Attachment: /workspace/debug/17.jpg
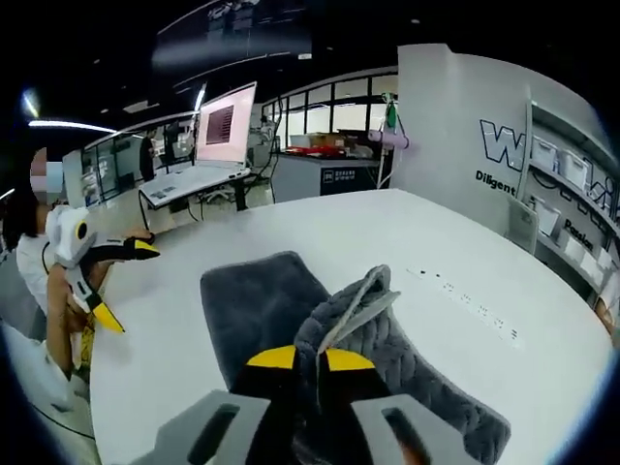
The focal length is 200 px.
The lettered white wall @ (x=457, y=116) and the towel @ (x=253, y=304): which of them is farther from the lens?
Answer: lettered white wall
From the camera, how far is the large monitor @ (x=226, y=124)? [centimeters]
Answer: 46.1
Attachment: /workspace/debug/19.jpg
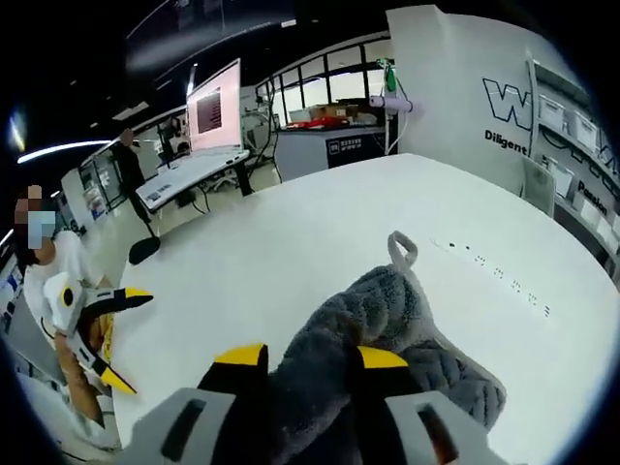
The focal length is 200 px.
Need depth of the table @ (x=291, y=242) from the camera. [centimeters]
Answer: 34.8
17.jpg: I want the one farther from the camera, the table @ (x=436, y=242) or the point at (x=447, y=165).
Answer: point at (x=447, y=165)
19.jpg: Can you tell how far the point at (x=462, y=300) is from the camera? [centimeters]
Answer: 20.8
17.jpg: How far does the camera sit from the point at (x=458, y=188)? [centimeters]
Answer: 183.4
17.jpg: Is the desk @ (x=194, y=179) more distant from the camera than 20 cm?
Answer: Yes.
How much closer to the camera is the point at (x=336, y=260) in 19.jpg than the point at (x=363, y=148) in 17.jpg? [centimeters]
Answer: 187.4
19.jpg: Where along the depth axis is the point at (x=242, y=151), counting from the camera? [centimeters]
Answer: 40.4
